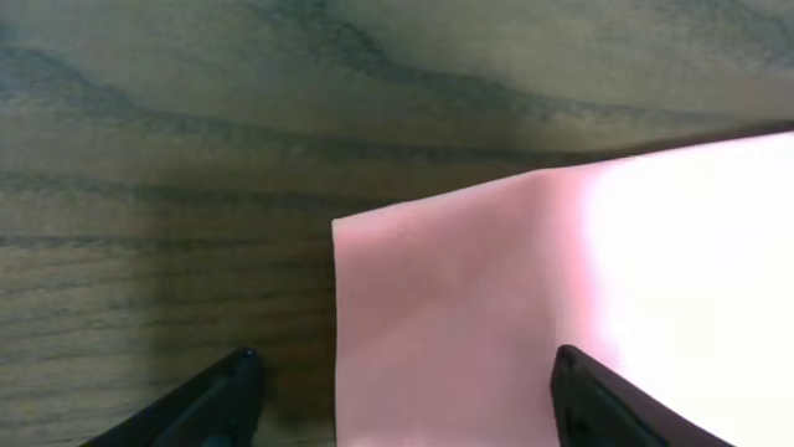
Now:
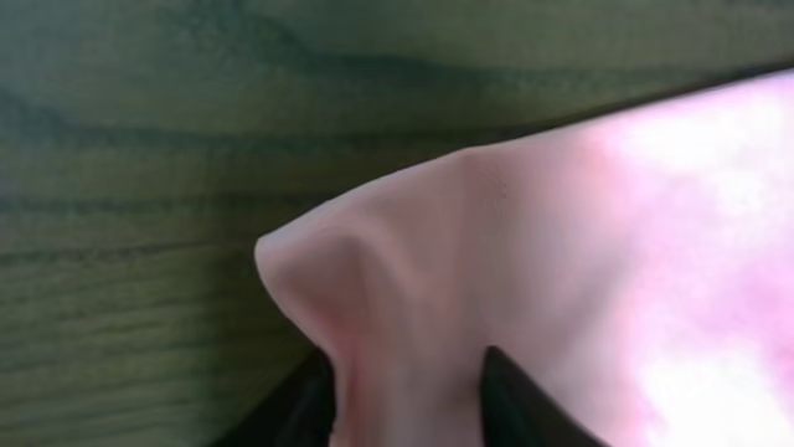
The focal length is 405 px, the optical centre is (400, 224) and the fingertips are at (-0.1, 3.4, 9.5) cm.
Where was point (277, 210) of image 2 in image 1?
[344, 210]
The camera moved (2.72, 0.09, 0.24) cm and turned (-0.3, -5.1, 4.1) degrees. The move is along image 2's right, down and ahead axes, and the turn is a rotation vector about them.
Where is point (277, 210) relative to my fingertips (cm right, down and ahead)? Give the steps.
In image 1: (344, 210)
Lens distortion: small
Corrected for the turn = (344, 210) rotated by (0.3, 5.1, -4.1) degrees = (379, 211)
Shift in x = 379 - 277 = 102 px
Pixels from centre = 379 - 400 = -21 px
Depth = (focal length * move right - pixels from centre * move ahead) / shift = (405 * 2.72 - (-21) * 0.24) / 102 = (1101.6 - (-5.04)) / 102 = 1106.64 / 102 = 10.8 cm
Right of the camera = (x - centre x) * depth / focal length = (277 - 400) * 10.8 / 405 = -3.3 cm
Down from the camera = (y - centre y) * depth / focal length = (210 - 224) * 10.8 / 405 = -0.4 cm
Offset = (right, down, depth) - fingertips = (-3.3, -0.4, 10.8) - (-0.1, 3.4, 9.5) = (-3.2, -3.8, 1.3) cm
Would closing now pinch that exact spot? no
